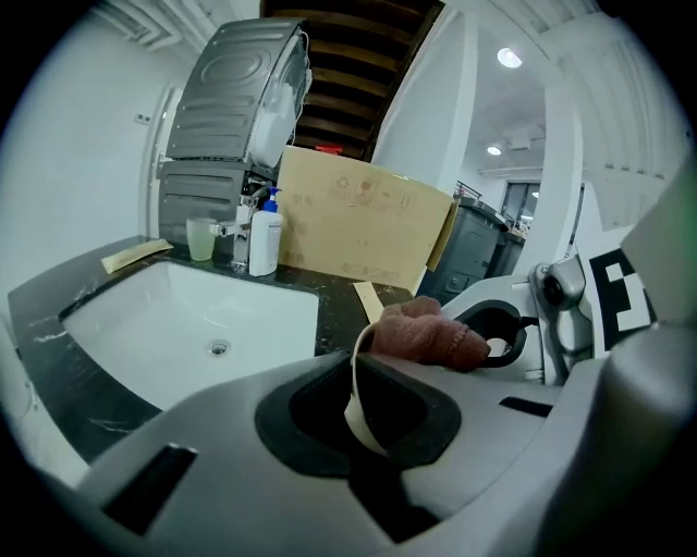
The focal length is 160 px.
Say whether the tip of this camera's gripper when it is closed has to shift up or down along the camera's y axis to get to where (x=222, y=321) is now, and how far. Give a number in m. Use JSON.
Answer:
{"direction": "down", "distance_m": 0.062}

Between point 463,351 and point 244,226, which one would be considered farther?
point 244,226

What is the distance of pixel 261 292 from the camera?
0.35 metres

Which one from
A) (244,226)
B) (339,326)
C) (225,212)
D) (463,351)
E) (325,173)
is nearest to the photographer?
(463,351)

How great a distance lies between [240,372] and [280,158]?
100.4cm

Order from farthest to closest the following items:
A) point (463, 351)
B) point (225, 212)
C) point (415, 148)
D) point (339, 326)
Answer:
1. point (415, 148)
2. point (225, 212)
3. point (339, 326)
4. point (463, 351)

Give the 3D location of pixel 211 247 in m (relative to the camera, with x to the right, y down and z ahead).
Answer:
(-0.369, -0.075, 0.363)

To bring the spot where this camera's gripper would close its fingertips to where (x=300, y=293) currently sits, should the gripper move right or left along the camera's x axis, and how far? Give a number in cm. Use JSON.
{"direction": "left", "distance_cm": 12.0}

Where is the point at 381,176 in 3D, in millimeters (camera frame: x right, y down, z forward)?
(86, -265, 399)

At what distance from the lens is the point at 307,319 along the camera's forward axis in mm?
316

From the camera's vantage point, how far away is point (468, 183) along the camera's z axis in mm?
3935

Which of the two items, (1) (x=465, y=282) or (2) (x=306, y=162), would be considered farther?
(1) (x=465, y=282)

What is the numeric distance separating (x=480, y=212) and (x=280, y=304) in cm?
111.3

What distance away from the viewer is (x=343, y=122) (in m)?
1.52

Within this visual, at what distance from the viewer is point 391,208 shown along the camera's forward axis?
44.3cm

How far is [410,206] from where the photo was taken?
446 millimetres

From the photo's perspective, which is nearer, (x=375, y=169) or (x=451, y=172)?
(x=375, y=169)

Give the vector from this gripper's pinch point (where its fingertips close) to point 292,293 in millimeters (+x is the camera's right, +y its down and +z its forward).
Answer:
(-137, -13, 251)

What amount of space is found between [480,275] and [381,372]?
4.237 ft

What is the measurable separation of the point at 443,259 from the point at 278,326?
3.163 ft

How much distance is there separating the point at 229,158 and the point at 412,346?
0.87 metres

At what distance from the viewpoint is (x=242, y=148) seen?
503mm

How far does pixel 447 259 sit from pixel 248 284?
1.00 metres

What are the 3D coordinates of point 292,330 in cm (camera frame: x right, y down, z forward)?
(-11.5, 11.0, 31.2)

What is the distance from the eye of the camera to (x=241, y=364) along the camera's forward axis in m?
0.29

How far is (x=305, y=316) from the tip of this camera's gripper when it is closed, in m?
0.23

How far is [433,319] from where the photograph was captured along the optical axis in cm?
11.0
